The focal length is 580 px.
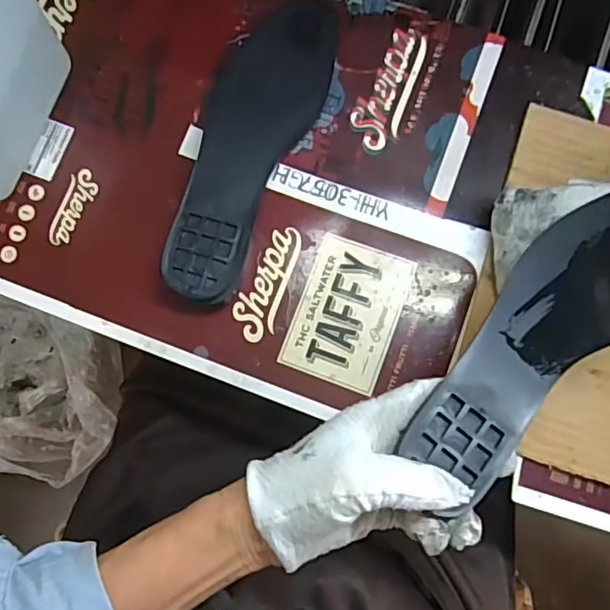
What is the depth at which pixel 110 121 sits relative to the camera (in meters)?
0.444

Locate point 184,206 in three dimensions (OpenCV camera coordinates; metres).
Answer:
(-0.086, -0.070, 0.410)

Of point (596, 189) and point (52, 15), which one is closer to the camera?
point (596, 189)

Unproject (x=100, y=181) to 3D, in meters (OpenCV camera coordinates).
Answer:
(-0.156, -0.094, 0.438)

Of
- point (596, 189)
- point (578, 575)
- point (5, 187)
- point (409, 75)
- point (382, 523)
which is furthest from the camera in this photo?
point (578, 575)

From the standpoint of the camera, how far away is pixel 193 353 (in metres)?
0.419

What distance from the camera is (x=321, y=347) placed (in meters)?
0.423

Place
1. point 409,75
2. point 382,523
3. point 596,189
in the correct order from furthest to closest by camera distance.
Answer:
point 409,75
point 596,189
point 382,523

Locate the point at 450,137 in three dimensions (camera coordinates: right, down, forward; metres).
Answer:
(0.111, -0.129, 0.448)

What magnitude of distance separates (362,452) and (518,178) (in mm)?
262

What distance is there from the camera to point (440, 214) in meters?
0.437

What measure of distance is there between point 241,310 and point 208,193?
8.8 centimetres

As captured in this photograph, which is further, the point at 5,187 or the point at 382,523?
the point at 5,187

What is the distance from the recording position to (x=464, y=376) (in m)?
0.323

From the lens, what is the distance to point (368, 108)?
1.493 feet

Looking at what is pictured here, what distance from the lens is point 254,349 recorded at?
0.422 m

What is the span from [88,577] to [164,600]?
0.136 ft

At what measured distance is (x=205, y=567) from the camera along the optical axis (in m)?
0.294

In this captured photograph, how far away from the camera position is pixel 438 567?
0.457 m

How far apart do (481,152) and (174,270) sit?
9.78 inches

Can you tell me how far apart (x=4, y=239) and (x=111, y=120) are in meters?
0.121

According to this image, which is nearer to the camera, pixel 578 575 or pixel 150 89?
pixel 150 89

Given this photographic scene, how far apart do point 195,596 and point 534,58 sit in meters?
0.453
